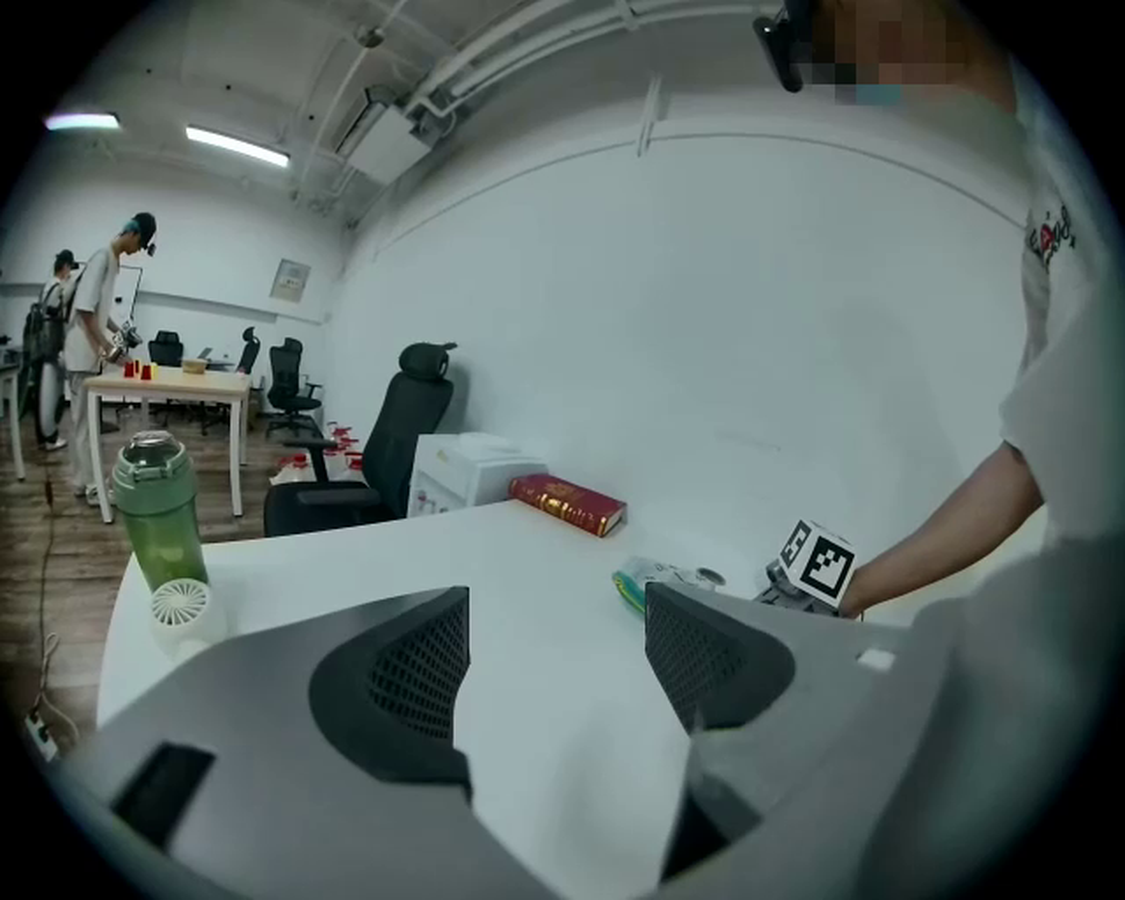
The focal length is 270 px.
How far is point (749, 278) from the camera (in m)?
0.543
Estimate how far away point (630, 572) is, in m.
0.360
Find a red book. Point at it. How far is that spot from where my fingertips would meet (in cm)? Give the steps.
Where the fingertips would meet: at (582, 576), depth: about 11.0 cm
Red book: at (591, 510), depth: about 61.1 cm
Forward = object depth - fingertip depth = 61.1 - 11.0 = 50.1 cm
Right of the fingertips: about 5.5 cm
Down from the fingertips: about 7.8 cm
Straight-line distance = sqrt(forward^2 + right^2 + down^2) = sqrt(50.1^2 + 5.5^2 + 7.8^2) = 51.0 cm
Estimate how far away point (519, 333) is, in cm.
93.8
